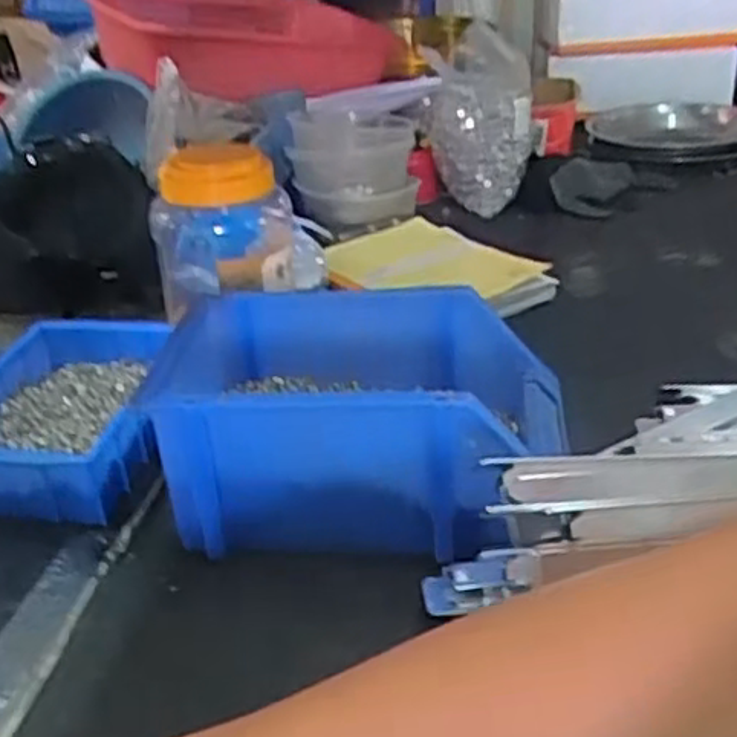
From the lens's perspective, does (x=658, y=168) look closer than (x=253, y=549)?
No

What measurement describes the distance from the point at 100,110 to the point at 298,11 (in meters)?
0.31

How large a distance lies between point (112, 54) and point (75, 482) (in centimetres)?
61.0

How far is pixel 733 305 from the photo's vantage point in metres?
0.80

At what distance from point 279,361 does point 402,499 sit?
0.485 feet

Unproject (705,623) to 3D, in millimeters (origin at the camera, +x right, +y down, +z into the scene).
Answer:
(103, 78, 279)

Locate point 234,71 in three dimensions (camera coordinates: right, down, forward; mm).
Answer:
(-143, -312, 1014)

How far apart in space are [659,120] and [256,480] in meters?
0.90

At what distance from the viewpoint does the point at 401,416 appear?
0.49 m

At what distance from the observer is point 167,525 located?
0.57 metres

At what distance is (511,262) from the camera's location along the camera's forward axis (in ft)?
2.83

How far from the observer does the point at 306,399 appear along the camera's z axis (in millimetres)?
496

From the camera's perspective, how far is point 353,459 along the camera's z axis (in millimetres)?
511

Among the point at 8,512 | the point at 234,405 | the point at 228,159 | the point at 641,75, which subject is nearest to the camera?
the point at 234,405

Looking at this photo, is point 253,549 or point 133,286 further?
point 133,286

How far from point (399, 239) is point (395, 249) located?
0.02 metres

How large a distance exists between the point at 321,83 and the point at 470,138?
186 mm

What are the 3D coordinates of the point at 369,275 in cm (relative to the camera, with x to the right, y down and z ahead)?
(0.0, -8.6, 89.0)

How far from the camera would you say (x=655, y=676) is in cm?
27.9

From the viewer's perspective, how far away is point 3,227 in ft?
2.73

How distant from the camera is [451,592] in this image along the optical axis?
0.49 m

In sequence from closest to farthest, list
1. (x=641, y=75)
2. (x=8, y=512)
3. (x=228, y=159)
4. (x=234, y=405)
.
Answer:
(x=234, y=405) → (x=8, y=512) → (x=228, y=159) → (x=641, y=75)
